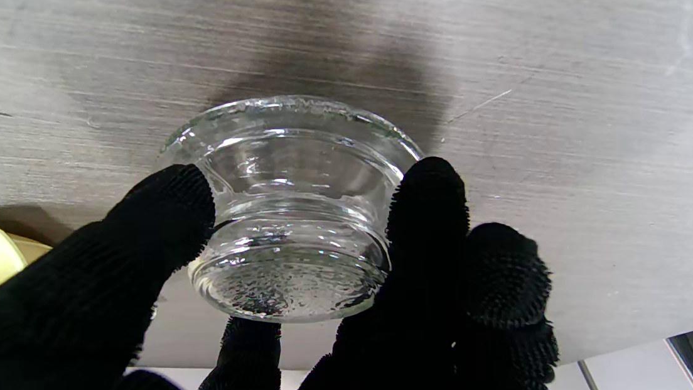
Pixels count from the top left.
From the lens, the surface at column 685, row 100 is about 0.117 m away.
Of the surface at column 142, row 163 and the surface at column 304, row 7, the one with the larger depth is the surface at column 142, row 163.
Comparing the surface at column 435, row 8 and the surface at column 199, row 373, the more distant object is the surface at column 199, row 373.
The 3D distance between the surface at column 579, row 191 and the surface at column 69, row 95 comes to 0.195 m.
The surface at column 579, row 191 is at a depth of 0.156 m.
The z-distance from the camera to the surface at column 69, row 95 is 0.097 m.
